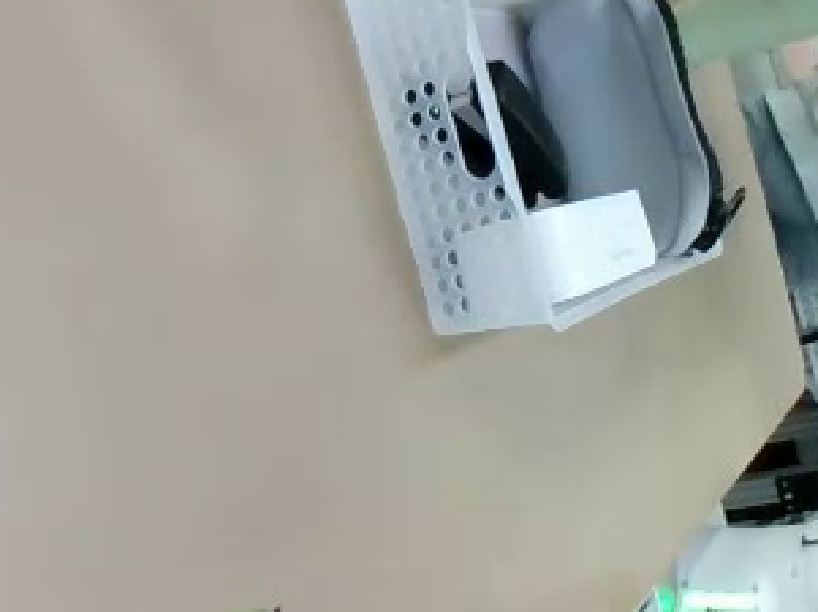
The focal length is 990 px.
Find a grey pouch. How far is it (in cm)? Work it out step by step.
Pixel: (601, 42)
Edge pixels: (564, 149), (690, 98)
Apparent size = √((690 - 564)² + (149 - 98)²) = 136 px
True size ≈ 9.0 cm
Distance = focal length × true size / apparent size = 990 × 9.0 / 136 = 65.5 cm
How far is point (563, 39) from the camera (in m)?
0.631
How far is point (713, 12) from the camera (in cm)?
93.1
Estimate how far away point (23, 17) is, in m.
0.321
